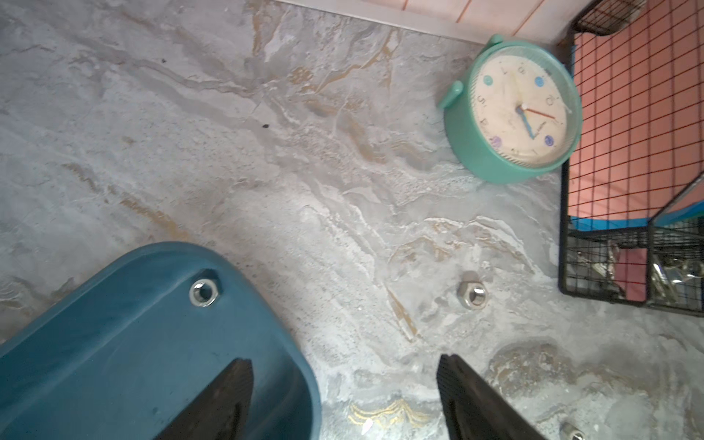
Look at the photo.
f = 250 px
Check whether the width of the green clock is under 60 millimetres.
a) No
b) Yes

a

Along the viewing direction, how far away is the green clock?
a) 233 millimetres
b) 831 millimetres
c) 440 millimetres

a

